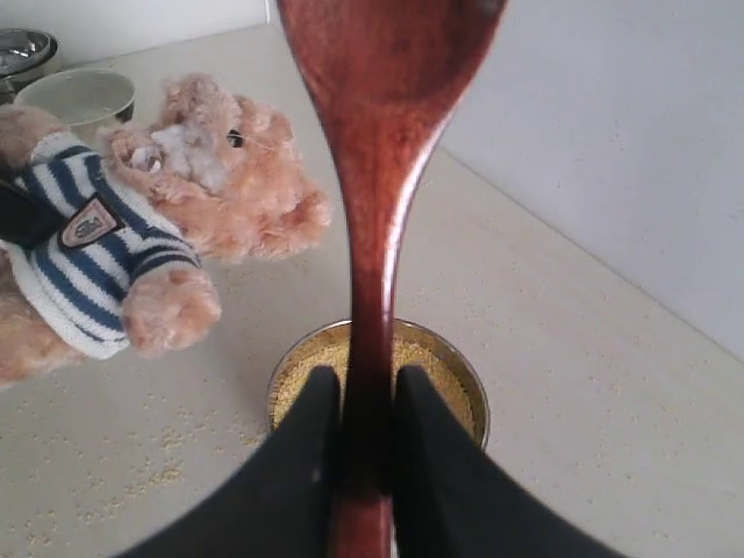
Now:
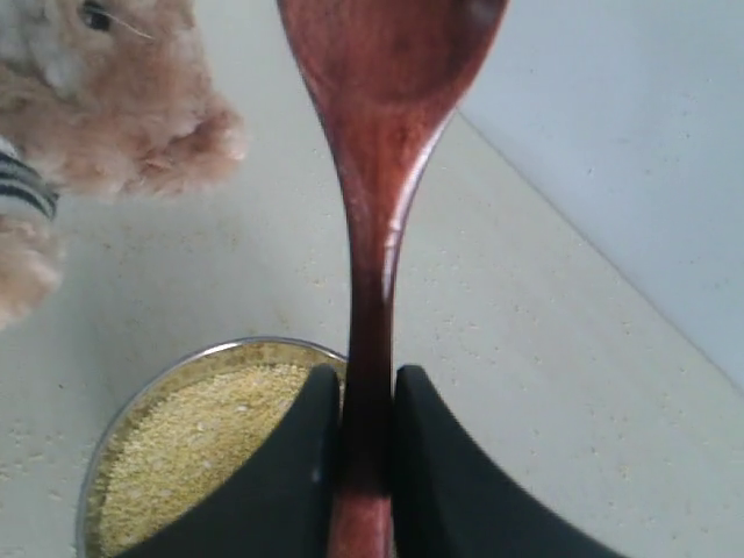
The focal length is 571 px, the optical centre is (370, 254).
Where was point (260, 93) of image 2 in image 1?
hidden
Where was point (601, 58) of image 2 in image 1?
[554, 106]
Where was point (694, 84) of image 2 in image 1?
[619, 116]
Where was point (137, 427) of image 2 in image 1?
[284, 383]
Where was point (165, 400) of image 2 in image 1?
[297, 366]
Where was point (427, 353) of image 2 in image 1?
[462, 330]
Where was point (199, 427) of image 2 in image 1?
hidden
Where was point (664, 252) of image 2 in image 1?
[621, 237]
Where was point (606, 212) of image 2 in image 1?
[575, 214]
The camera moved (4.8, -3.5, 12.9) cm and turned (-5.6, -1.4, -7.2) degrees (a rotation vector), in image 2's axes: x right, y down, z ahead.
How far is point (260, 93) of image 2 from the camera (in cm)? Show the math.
Match in image 1: hidden, so can't triangulate
Depth by eye: about 51.1 cm
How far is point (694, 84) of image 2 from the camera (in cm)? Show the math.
Match in image 1: (619, 116)
Lens distortion: small
Without the rotation = (619, 116) rotated by (5.6, 1.4, 7.2) degrees = (662, 88)
Disparity in x = 662 - 694 = -32 px
Pixels from centre = 662 - 370 = 292 px
Depth = (focal length * move right - pixels from centre * move ahead) / disparity = (571 * 4.8 - 292 * 12.9) / (-32) = (2740.8 - 3766.8) / (-32) = -1026 / (-32) = 32.1 cm
